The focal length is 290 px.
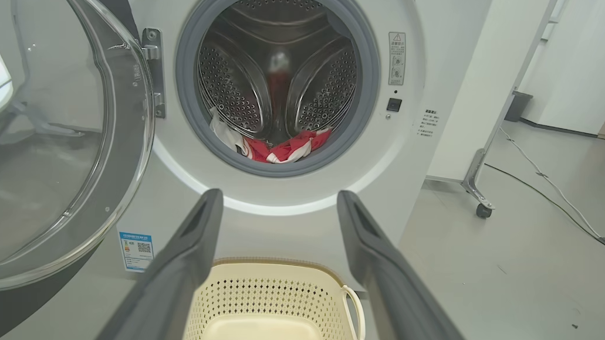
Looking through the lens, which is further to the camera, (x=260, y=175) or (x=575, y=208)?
(x=575, y=208)

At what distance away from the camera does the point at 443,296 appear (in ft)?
2.377

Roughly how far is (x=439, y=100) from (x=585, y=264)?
3.099 ft

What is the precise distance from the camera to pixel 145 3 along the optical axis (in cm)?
35.3

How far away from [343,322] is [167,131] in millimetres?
426

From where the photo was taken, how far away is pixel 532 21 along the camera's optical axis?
2.913ft

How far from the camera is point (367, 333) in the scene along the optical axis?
0.591m

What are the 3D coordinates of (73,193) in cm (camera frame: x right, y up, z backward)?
(-25.0, -2.7, -29.4)

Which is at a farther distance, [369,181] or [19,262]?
[369,181]

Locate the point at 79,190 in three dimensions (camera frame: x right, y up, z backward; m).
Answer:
(-0.249, -0.024, -0.301)

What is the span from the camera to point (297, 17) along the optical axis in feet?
1.962

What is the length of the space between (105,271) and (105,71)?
19.29 inches

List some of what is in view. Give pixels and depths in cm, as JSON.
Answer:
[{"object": "steel drum", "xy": [279, 87], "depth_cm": 73.9}]

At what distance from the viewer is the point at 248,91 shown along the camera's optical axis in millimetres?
746

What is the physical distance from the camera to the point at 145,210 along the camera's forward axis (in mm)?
500

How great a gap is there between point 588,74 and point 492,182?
1782 millimetres

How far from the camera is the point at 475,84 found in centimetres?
100.0

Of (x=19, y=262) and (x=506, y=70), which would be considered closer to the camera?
(x=19, y=262)
